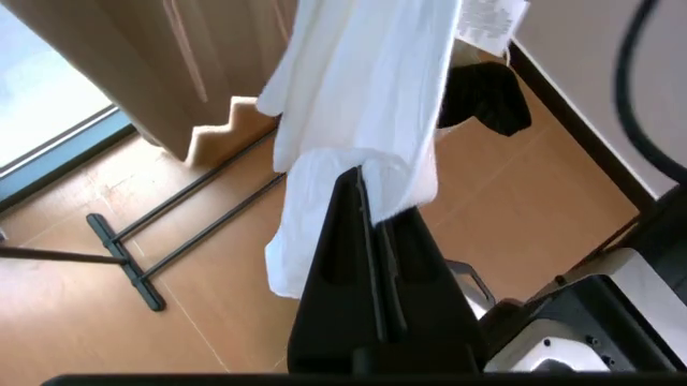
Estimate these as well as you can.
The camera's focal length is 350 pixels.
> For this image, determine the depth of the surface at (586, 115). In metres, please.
1.445
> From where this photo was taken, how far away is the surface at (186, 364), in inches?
45.0
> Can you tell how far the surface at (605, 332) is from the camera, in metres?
0.395
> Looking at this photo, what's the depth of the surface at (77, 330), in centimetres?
113.4
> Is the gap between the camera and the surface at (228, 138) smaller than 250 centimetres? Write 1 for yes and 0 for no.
1
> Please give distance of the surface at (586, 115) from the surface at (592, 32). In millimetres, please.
343
